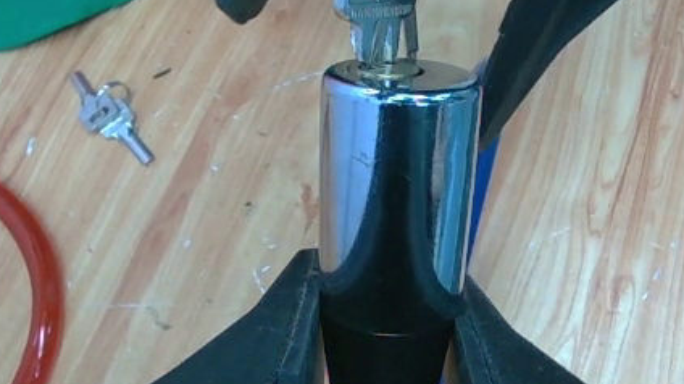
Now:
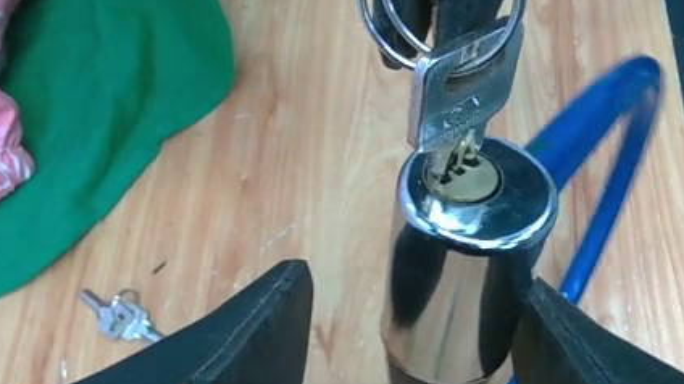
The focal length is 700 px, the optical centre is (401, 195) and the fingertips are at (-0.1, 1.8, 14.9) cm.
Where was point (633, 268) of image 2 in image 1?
[674, 234]
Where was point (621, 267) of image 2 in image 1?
[662, 228]
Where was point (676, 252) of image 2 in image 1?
out of view
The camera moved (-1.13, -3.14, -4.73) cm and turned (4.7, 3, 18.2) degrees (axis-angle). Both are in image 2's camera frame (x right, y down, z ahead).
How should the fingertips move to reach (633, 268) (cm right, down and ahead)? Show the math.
Match in image 1: (674, 234)
Lens distortion: small
Corrected for the turn = (674, 234) rotated by (-4.7, -3, -18.2) degrees = (641, 209)
Parallax in y = 209 - 268 = -59 px
Pixels from centre = 209 - 195 = 14 px
Depth = (focal length * move down - pixels from centre * move ahead) / parallax = (700 * (-3.14) - 14 * (-4.73)) / (-59) = (-2198 - (-66.22)) / (-59) = -2131.78 / (-59) = 36.1 cm
Right of the camera = (x - centre x) * depth / focal length = (633 - 401) * 36.1 / 700 = 12.0 cm
Down from the camera = (y - centre y) * depth / focal length = (268 - 195) * 36.1 / 700 = 3.8 cm
From the fingertips = (right, down, depth) - fingertips = (12.0, 3.8, 36.1) - (-0.1, 1.8, 14.9) = (12.1, 2.0, 21.2) cm
If I closed now, would that point be between the fingertips? no
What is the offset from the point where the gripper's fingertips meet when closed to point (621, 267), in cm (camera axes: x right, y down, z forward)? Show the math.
Match in image 1: (662, 228)
Lens distortion: small
Corrected for the turn = (662, 228) rotated by (-4.7, -3, -18.2) degrees = (628, 207)
Parallax in y = 207 - 267 = -60 px
Pixels from centre = 207 - 195 = 12 px
Depth = (focal length * move down - pixels from centre * move ahead) / parallax = (700 * (-3.14) - 12 * (-4.73)) / (-60) = (-2198 - (-56.76)) / (-60) = -2141.24 / (-60) = 35.7 cm
Right of the camera = (x - centre x) * depth / focal length = (621 - 401) * 35.7 / 700 = 11.2 cm
Down from the camera = (y - centre y) * depth / focal length = (267 - 195) * 35.7 / 700 = 3.7 cm
From the fingertips = (right, down, depth) - fingertips = (11.2, 3.7, 35.7) - (-0.1, 1.8, 14.9) = (11.3, 1.9, 20.8) cm
If I closed now, would that point be between the fingertips? no
